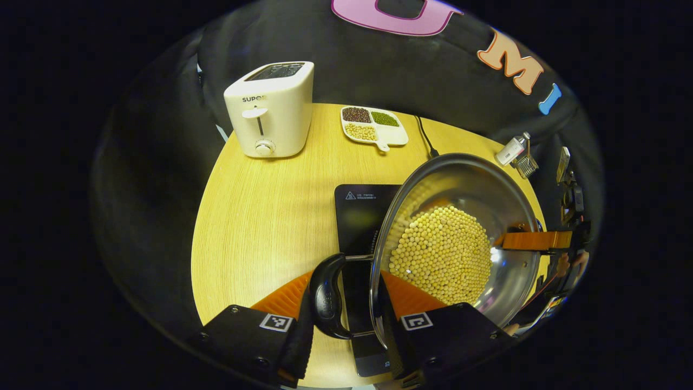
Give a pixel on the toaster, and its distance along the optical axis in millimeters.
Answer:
(270, 108), 199 millimeters

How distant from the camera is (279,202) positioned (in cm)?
24.8

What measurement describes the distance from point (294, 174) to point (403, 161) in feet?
0.727

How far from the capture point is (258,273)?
0.188 metres

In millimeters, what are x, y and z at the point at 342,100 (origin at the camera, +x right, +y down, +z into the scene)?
(-11, -305, 409)

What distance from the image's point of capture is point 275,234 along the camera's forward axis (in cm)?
22.2

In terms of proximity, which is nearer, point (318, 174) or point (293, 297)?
point (293, 297)

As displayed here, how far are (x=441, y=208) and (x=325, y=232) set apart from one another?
0.162 m

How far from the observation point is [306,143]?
0.321m

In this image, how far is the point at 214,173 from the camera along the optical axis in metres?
0.247

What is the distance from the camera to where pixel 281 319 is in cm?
6.0

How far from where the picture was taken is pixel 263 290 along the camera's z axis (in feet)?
0.581

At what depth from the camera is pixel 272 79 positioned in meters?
0.180

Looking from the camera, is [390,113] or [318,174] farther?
[390,113]

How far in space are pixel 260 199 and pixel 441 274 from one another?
0.915 ft

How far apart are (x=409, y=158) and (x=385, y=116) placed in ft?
0.532

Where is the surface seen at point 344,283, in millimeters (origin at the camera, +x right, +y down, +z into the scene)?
(-3, 109, 173)

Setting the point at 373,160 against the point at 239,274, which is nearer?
the point at 239,274
